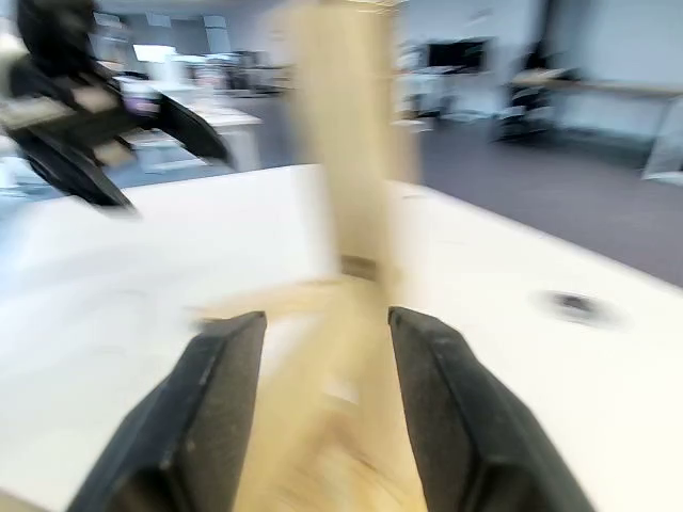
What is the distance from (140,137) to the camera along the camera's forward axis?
250 mm

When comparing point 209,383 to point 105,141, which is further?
point 105,141

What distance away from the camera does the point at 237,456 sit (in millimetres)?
75

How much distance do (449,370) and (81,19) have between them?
0.304 m

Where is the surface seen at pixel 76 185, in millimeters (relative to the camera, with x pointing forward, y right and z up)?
(195, -157, 58)

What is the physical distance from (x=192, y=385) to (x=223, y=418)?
0.011 m

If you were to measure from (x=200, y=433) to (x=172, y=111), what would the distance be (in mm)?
255

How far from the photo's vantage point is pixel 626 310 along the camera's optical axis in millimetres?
337

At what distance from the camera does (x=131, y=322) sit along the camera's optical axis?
0.335 metres

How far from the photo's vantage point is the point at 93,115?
0.217 m

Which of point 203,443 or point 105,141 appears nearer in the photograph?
point 203,443

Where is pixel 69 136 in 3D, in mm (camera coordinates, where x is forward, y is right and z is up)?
(204, -170, 93)

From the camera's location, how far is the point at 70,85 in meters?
0.214

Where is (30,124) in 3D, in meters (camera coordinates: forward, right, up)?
(0.191, -0.184, 0.095)

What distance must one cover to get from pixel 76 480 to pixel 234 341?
233mm

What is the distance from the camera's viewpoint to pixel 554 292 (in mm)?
362

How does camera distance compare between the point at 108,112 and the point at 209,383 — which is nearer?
the point at 209,383

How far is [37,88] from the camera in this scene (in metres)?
0.207

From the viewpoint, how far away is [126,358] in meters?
0.296

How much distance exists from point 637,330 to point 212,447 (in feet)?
1.329

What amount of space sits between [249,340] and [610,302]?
414 millimetres
